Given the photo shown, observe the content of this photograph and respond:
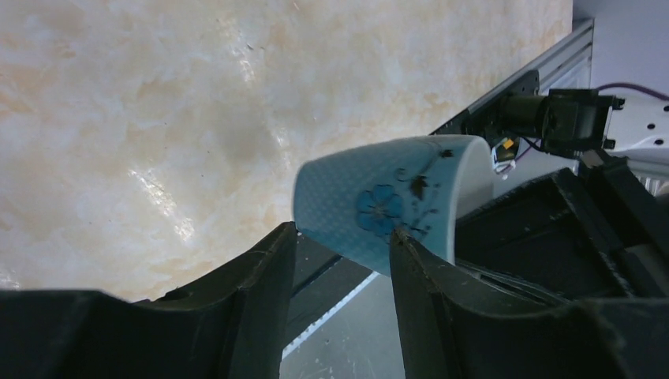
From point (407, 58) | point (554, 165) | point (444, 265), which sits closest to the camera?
point (444, 265)

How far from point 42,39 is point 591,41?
0.828 meters

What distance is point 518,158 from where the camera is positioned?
593 mm

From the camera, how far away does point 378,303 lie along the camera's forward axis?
465 millimetres

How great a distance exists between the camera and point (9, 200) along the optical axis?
0.220 metres

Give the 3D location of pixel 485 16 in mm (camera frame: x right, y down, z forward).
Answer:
(196, -233, 454)

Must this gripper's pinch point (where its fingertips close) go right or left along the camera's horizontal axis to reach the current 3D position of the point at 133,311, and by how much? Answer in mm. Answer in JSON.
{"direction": "left", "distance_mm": 24}

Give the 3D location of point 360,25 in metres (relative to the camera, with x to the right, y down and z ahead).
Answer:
(0.020, -0.166, 0.343)

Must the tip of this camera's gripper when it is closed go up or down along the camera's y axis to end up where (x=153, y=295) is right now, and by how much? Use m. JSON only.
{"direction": "down", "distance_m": 0.071}

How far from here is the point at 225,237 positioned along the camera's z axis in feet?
1.034

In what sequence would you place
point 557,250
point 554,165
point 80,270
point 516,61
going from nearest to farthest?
point 557,250 → point 80,270 → point 516,61 → point 554,165

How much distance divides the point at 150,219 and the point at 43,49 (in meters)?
0.132

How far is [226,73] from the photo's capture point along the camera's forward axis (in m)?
0.279

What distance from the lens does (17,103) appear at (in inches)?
8.29

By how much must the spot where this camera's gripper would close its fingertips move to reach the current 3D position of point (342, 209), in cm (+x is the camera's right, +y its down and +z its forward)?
(0.1, -0.9, 2.6)

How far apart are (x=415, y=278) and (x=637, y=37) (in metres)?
0.776

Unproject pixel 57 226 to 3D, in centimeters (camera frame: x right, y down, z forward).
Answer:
(-20.0, 2.6, 23.8)

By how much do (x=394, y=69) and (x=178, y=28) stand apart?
0.225 meters

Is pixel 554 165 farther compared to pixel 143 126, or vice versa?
pixel 554 165

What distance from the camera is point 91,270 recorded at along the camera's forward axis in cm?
25.7

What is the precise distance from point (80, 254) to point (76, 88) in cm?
11.9

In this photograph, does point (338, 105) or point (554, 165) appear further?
point (554, 165)

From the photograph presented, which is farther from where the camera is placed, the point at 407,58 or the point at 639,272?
the point at 407,58

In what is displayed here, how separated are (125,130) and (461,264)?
0.247 meters

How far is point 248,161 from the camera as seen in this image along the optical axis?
1.018 ft

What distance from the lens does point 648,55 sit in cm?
60.5

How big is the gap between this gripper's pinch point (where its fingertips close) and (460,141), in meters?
0.071
